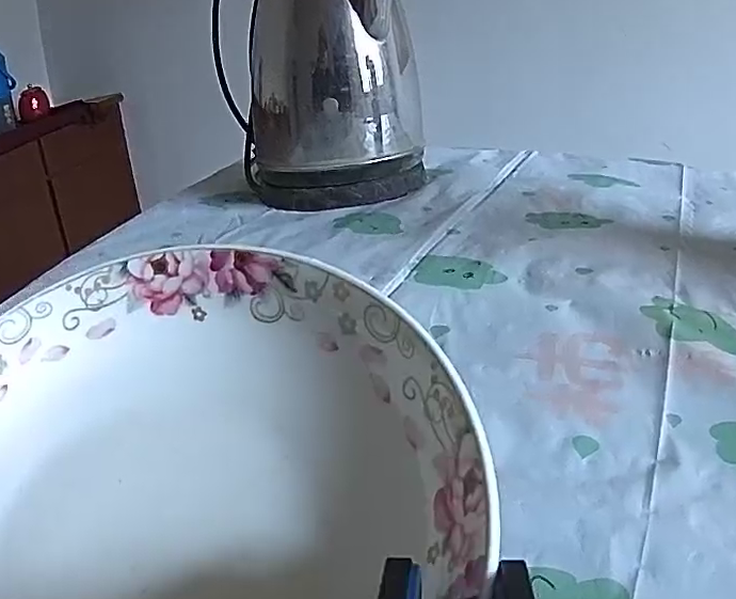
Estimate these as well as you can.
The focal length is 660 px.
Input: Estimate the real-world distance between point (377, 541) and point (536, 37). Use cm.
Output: Just about 172 cm.
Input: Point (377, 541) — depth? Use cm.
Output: 14 cm, roughly.
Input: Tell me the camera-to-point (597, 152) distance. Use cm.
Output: That's 169 cm.
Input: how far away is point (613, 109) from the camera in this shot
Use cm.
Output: About 162 cm from the camera.
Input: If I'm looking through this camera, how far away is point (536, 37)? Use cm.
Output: 162 cm, roughly.
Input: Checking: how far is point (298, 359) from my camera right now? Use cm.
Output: It's roughly 18 cm from the lens.
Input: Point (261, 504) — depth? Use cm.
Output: That's 16 cm.
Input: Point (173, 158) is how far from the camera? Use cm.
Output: Its depth is about 235 cm.
